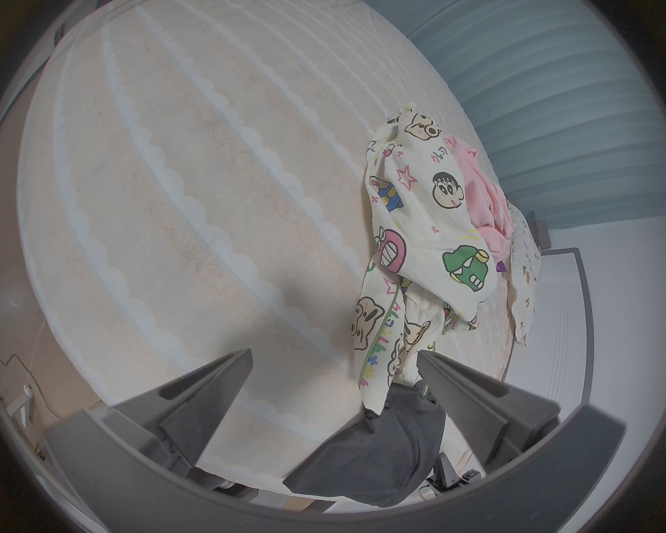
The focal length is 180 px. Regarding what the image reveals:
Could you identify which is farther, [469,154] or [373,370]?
[469,154]

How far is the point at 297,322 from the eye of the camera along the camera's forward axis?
144 mm

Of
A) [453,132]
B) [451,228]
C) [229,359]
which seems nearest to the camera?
[229,359]

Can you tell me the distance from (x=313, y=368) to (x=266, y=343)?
0.163ft

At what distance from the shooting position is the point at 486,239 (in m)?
0.23

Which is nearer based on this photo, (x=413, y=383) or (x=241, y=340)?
(x=241, y=340)

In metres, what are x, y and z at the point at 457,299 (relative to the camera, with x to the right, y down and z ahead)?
(0.101, 0.027, 0.128)

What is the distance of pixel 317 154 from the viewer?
0.16 meters

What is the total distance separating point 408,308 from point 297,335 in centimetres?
10.6

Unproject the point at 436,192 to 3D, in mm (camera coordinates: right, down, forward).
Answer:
(92, -66, 141)

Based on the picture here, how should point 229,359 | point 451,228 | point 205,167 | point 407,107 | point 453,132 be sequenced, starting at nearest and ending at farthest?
point 229,359 < point 205,167 < point 451,228 < point 407,107 < point 453,132

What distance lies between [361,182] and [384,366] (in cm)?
18.2

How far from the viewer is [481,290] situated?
0.428 feet

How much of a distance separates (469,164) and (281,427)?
0.37 metres

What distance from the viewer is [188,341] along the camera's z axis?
9.9cm

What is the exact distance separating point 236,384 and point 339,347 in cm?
10.6

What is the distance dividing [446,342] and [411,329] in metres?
0.17

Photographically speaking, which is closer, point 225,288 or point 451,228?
point 225,288

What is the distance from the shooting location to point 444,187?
14.6cm

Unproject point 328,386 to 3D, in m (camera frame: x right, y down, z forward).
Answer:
(-0.004, 0.113, 0.153)

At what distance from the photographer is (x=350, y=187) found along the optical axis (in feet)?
0.59

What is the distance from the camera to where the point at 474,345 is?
339 mm

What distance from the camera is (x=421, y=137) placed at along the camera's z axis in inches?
6.06
